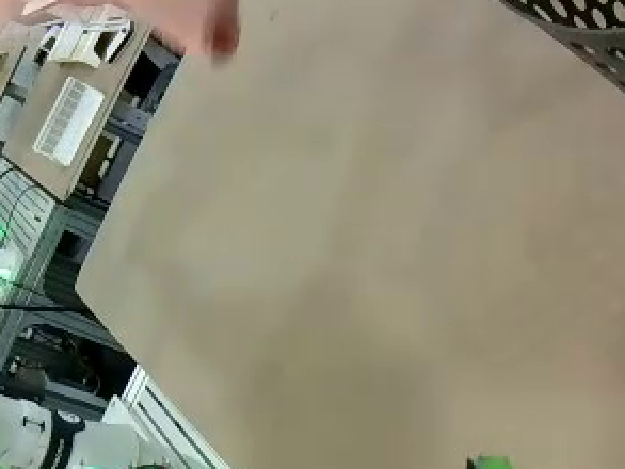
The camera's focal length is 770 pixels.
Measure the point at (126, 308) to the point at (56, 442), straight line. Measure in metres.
0.231 m
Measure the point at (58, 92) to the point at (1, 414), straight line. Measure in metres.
1.734 m
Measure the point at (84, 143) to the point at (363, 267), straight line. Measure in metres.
1.548 m
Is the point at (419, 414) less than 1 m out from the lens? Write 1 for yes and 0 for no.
1
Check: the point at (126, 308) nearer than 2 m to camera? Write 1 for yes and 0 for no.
1
